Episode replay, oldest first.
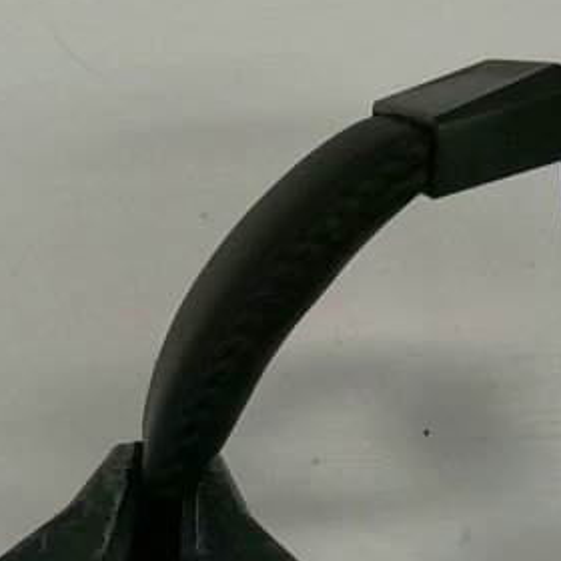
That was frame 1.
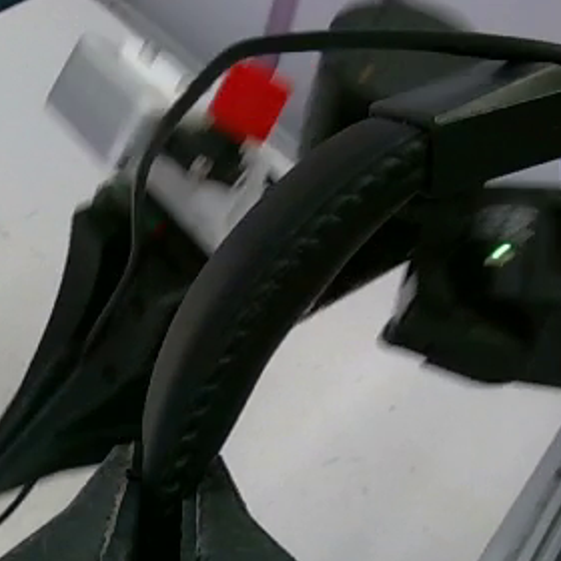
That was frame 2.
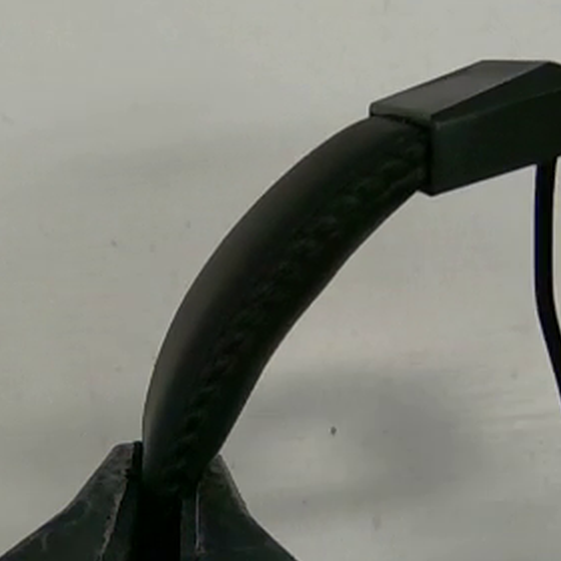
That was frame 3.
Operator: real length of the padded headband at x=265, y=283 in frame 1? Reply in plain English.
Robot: The physical length of the padded headband at x=265, y=283 in frame 1 comes to roughly 6.1 cm.
